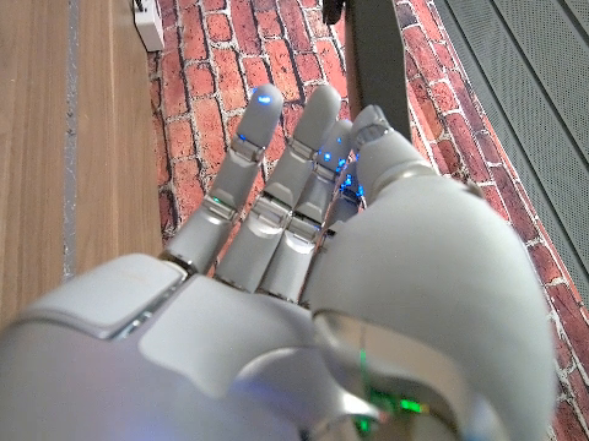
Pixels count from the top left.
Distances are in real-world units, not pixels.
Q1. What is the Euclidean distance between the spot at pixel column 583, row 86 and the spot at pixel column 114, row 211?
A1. 1.569 meters

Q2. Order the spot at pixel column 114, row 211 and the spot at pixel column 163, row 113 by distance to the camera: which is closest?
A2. the spot at pixel column 114, row 211

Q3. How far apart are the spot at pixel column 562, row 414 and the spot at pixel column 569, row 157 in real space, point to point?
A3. 1.038 meters

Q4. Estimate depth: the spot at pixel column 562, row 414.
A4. 0.499 meters

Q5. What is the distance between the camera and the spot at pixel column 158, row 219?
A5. 0.571 meters

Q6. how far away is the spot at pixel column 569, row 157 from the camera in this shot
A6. 1.108 meters

